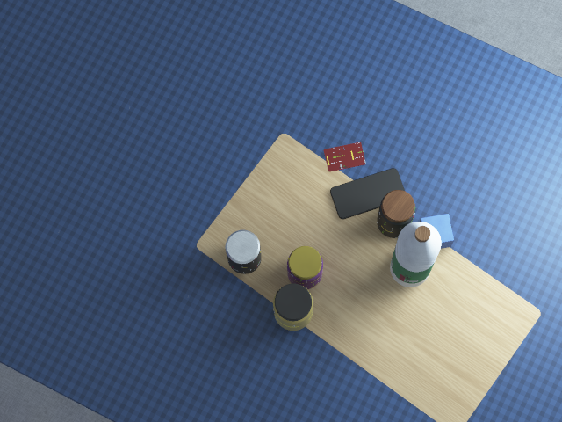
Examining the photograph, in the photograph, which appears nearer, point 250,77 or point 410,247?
point 410,247

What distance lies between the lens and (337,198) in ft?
9.656

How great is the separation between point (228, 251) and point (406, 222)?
0.380 meters

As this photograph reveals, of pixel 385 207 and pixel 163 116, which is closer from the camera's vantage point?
pixel 385 207

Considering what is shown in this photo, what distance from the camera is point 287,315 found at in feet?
9.084

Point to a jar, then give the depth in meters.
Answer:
(395, 213), 2.796 meters

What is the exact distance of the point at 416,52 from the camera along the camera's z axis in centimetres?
304.0

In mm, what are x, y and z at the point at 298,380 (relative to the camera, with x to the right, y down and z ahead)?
(37, 363, 2849)

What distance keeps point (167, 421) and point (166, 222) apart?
0.437 meters

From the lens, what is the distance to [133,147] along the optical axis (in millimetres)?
2989

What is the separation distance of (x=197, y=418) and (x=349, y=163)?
2.145 ft

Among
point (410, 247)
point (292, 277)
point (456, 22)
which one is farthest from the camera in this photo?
point (456, 22)

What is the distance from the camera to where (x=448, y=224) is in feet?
9.416

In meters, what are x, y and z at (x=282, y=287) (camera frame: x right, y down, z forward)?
(0.003, 0.160, 2.805)

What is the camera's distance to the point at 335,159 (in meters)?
2.974

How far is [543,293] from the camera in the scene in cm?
289.1

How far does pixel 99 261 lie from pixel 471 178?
84.5 cm

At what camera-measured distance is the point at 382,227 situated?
288.1 centimetres
